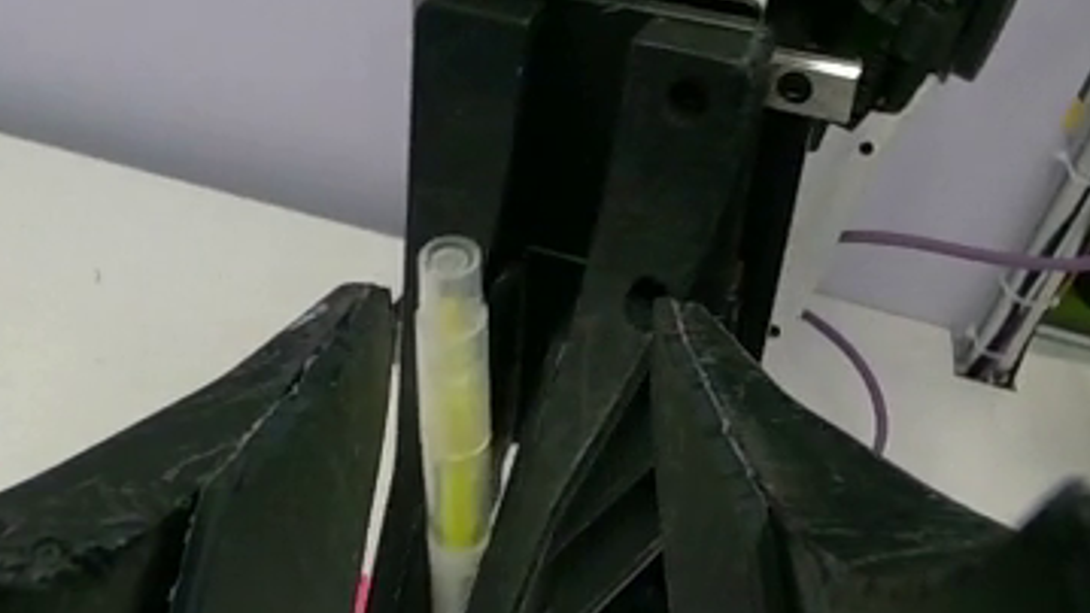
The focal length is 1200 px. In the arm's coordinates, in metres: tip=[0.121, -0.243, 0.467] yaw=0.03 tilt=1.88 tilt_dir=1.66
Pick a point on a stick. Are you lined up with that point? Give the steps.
Stick: pixel (447, 420)
Spot straight below the gripper: (474, 480)
Gap right in the picture ≈ -0.005 m
Gap up in the picture ≈ 0.002 m
Picture right, in the arm's axes = (cos(yaw), sin(yaw)) = (cos(0.03), sin(0.03)) = (1.000, 0.030)
Picture up, in the arm's axes = (-sin(yaw), cos(yaw)) = (-0.030, 1.000)
Move = gap right × picture right + gap up × picture up = -0.005 × (1.000, 0.030) + 0.002 × (-0.030, 1.000) = (-0.005, 0.002) m
Target = tip + move = (0.121, -0.243) + (-0.005, 0.002) = (0.116, -0.241) m
Length of the move = √((-0.005)² + 0.002²) = 0.005 m
Lined up (within 0.02 m)? 0.005 < 0.02, so yes
